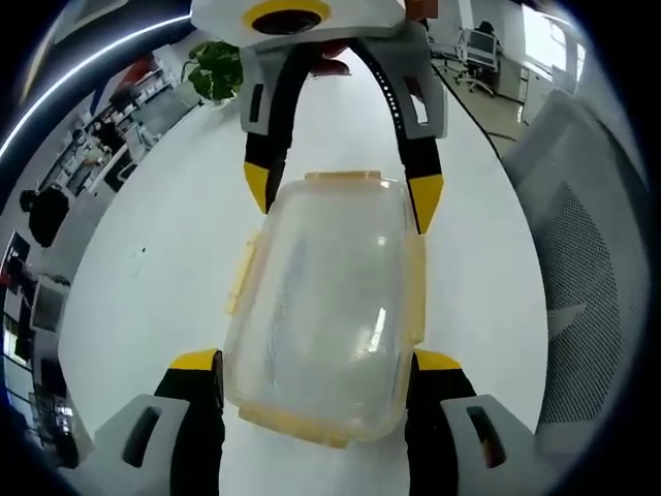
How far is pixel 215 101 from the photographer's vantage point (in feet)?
1.992

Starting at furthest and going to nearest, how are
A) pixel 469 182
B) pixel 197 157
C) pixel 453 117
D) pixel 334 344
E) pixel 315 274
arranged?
pixel 197 157 → pixel 453 117 → pixel 469 182 → pixel 315 274 → pixel 334 344

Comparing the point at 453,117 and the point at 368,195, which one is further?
the point at 453,117

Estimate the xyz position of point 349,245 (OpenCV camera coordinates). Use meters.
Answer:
(0.018, -0.004, 0.173)

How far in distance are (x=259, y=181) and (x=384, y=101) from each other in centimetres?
39.2

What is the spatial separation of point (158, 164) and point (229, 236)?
2.033 feet

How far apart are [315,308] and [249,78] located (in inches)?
6.53

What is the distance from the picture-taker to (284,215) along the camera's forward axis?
0.197m

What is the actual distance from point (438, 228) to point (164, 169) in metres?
0.712

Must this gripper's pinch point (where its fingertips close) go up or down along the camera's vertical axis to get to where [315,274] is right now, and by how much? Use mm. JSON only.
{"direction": "up", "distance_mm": 32}

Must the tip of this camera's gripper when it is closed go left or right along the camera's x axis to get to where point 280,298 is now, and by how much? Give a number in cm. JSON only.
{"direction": "left", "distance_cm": 3.3}

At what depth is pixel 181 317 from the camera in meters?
0.223

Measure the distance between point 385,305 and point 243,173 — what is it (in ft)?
1.040

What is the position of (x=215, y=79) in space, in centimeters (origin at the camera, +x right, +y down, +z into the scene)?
(-32.4, -49.6, 42.2)

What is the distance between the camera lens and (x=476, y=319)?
0.502ft

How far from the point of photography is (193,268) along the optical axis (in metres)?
0.257

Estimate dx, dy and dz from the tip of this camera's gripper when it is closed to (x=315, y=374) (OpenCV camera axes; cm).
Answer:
(-0.5, 3.1, 0.3)

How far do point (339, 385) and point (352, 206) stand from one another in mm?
144

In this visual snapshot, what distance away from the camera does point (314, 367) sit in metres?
0.130

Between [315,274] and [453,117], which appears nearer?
[315,274]

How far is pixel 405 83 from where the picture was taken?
0.083 m

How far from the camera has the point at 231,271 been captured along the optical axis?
23.8 cm

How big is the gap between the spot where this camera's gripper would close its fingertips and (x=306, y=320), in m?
0.028

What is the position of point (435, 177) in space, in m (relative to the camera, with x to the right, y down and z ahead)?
(0.063, -0.043, 0.112)

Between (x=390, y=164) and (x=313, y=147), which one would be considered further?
(x=313, y=147)

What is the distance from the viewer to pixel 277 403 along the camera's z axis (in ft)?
0.383

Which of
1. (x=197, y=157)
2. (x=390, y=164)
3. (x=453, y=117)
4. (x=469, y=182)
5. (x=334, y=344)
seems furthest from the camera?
(x=197, y=157)
